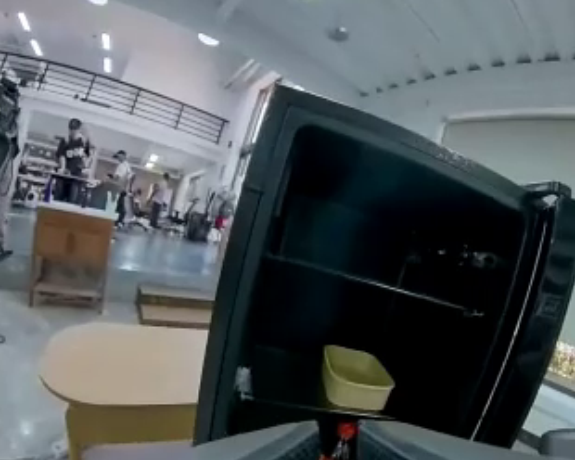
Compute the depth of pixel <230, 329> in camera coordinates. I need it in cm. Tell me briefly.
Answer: Pixel <230, 329> appears at a camera distance of 25.9 cm.
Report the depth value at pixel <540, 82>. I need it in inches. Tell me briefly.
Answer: Along the camera's viewing axis, pixel <540, 82> is 61.4 in out.
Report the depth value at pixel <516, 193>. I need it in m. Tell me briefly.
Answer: The distance from the camera to pixel <516, 193> is 0.273 m.
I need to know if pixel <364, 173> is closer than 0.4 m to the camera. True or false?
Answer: true
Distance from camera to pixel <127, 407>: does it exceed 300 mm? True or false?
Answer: true
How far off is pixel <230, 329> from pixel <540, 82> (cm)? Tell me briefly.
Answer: Pixel <230, 329> lies at a distance from pixel <540, 82> of about 265.9 cm.
